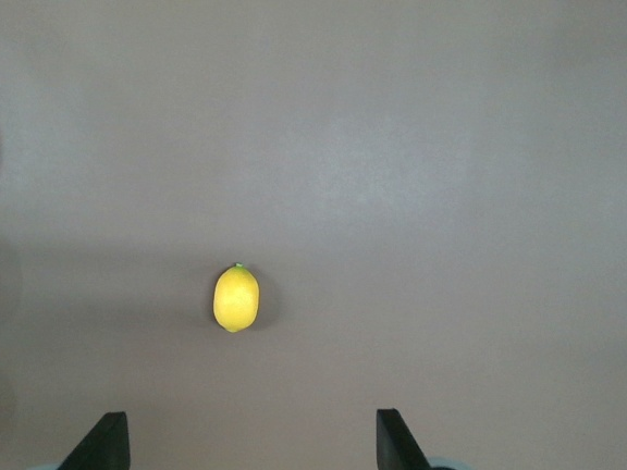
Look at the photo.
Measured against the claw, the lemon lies left.
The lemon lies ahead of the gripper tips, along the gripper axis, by 37.8 cm.
